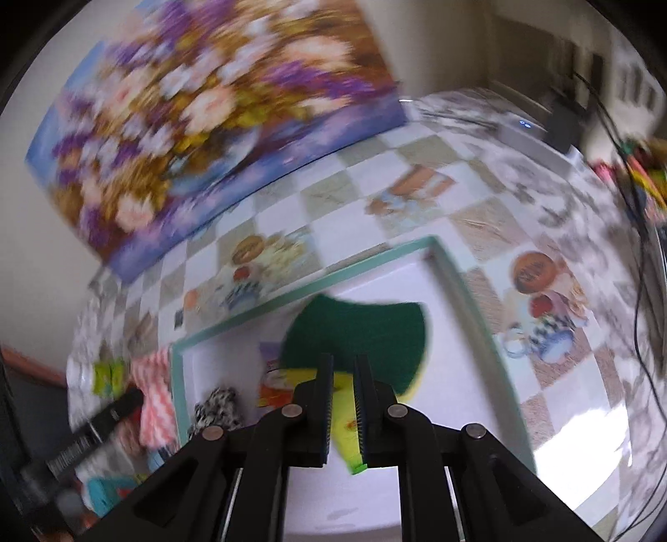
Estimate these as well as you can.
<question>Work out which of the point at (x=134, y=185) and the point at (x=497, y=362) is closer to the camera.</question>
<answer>point at (x=497, y=362)</answer>
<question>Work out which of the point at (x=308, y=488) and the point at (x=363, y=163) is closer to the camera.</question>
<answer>point at (x=308, y=488)</answer>
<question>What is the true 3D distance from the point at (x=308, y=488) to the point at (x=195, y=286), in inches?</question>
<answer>11.1</answer>
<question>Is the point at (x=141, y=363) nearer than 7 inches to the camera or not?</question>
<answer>no</answer>
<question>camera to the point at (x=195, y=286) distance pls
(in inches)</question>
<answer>12.3</answer>
